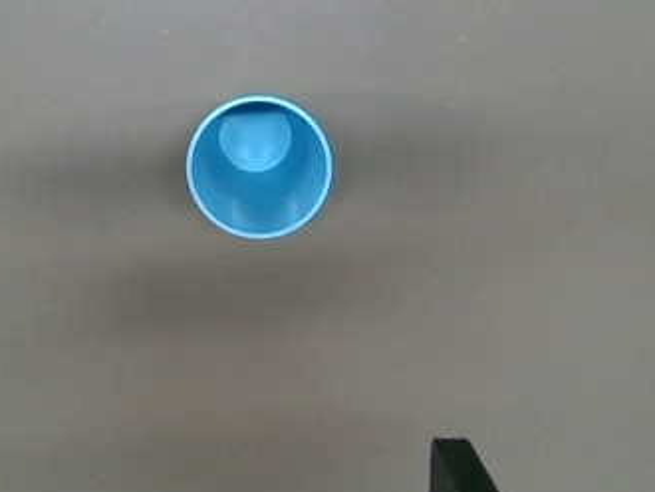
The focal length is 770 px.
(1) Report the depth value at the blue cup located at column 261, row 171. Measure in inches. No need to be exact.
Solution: 20 inches
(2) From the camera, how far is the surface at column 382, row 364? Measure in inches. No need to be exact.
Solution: 23 inches
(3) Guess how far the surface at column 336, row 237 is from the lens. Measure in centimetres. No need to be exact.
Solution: 54 centimetres
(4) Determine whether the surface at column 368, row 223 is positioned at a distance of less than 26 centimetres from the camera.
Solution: no
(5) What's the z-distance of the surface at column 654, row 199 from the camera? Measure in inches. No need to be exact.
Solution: 22 inches
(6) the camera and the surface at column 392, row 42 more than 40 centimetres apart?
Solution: yes
